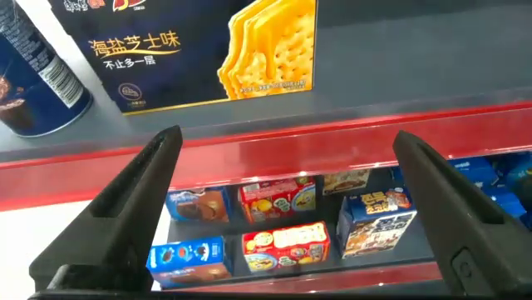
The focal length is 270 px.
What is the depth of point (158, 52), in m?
0.188
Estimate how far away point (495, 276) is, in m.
0.069
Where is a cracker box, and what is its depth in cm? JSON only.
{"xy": [285, 247], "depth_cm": 45.0}
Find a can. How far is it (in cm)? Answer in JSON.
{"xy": [45, 96], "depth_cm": 20.6}
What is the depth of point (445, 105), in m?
0.211
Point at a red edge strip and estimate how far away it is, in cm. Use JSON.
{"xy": [344, 145], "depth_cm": 20.8}
